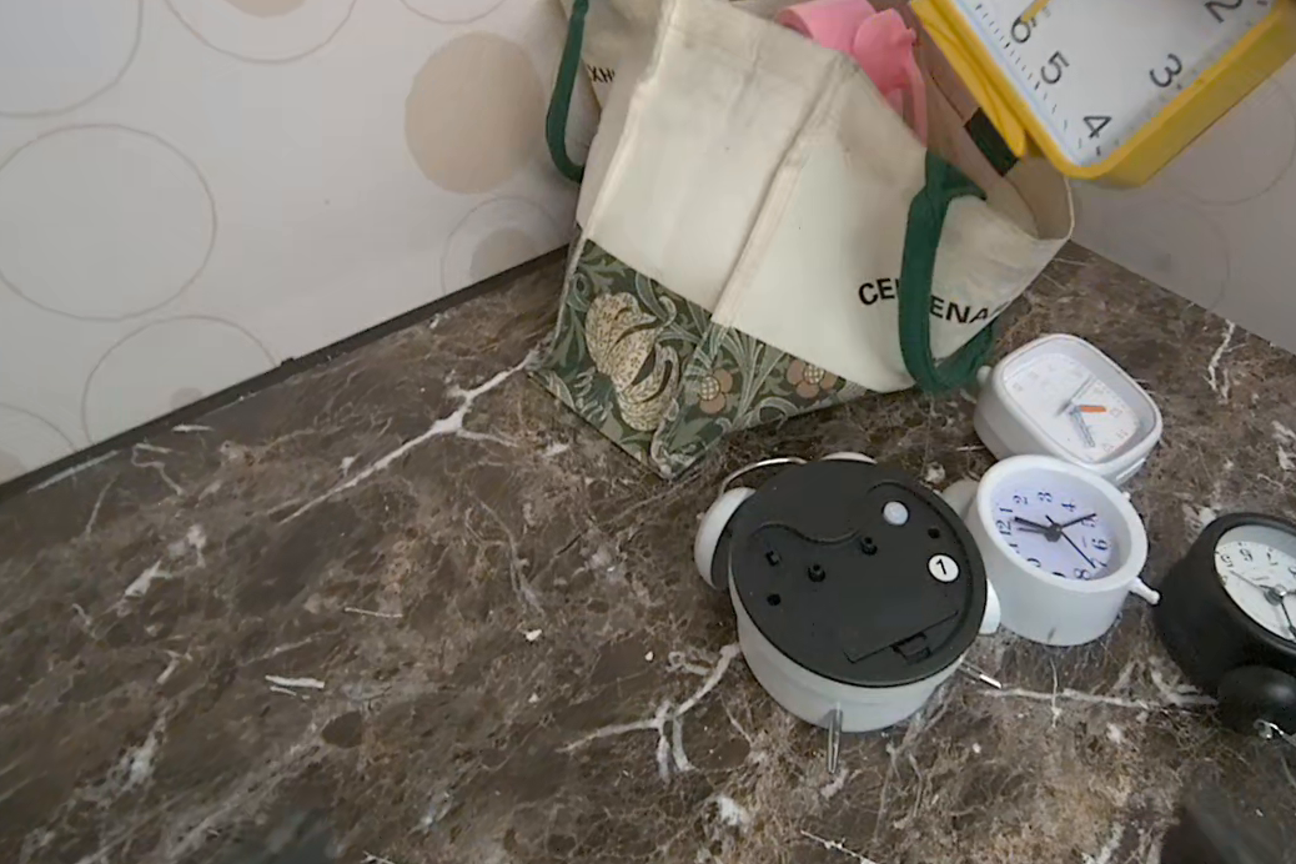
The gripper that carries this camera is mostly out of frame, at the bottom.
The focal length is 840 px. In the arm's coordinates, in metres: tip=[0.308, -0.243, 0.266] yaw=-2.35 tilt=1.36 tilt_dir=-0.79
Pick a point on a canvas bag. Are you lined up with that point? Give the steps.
Canvas bag: at (732, 199)
Going straight down, the gripper lands: below the picture
Offset right in the picture ≈ -0.002 m
Offset up in the picture ≈ 0.366 m
Picture right, in the arm's axes = (cos(yaw), sin(yaw)) = (cos(-2.35), sin(-2.35)) = (-0.703, -0.711)
Picture up, in the arm's axes = (-sin(yaw), cos(yaw)) = (0.711, -0.703)
Move = offset right × picture right + offset up × picture up = -0.002 × (-0.703, -0.711) + 0.366 × (0.711, -0.703) = (0.262, -0.256) m
New position = tip + move = (0.308, -0.243) + (0.262, -0.256) = (0.570, -0.499) m
Length of the move = √(0.262² + (-0.256)²) = 0.366 m
Lined up (within 0.02 m)? 0.366 ≥ 0.02, so no
